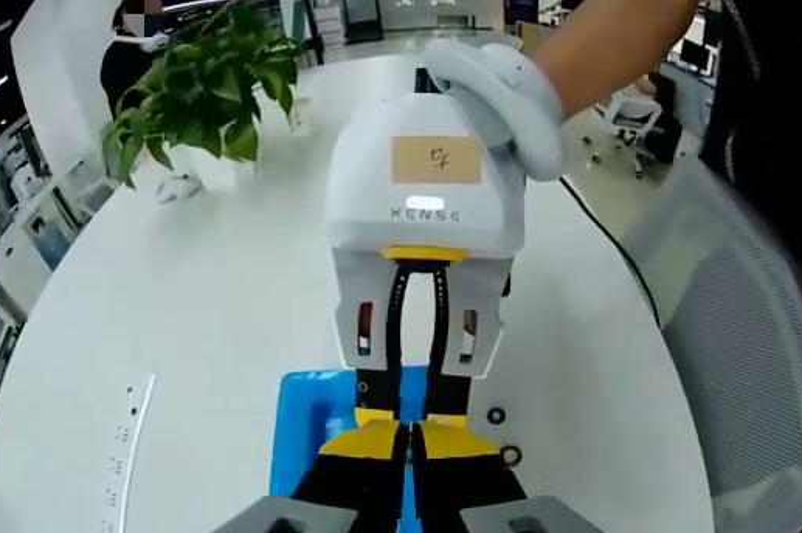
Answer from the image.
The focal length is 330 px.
**How far is the tan label @ (450,160) from me, looking through this camera? Report lengths in inches. Tell me briefly.**
Maybe 3.5 inches.

**real length of the tan label @ (450,160)? Report lengths in inches. Tell me briefly.**
Probably 1.0 inches.

**Calculate the distance from the tan label @ (450,160) to the blue container @ (315,405). Report lengths in inches. Tell me briefly.**
About 9.4 inches.

